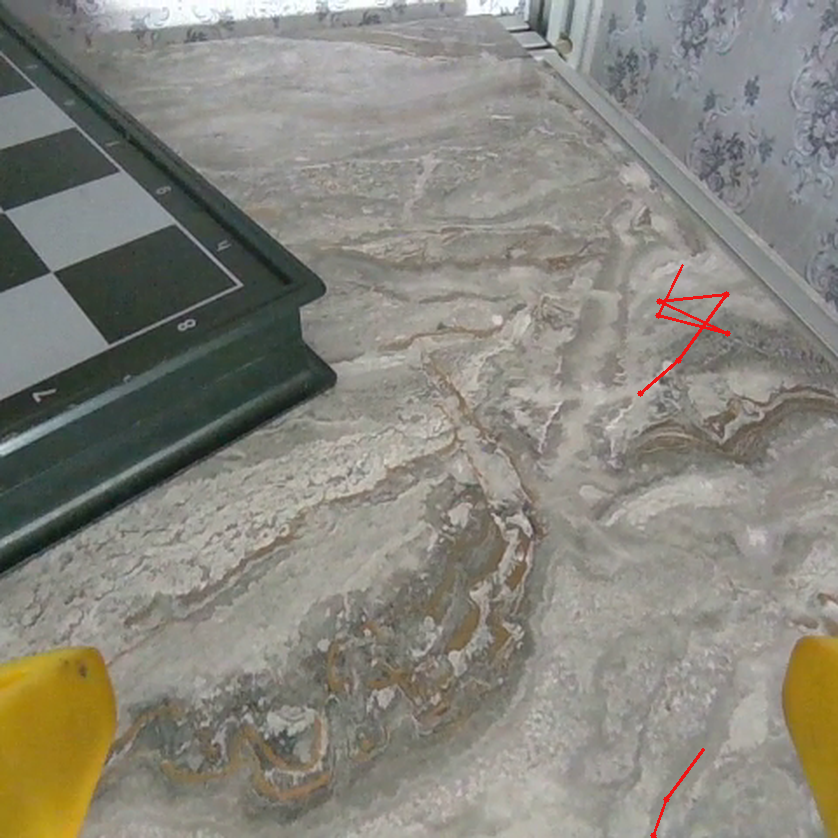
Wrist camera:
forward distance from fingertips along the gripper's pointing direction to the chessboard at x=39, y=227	6 inches
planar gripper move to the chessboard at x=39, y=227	5 inches left; 1 inch up
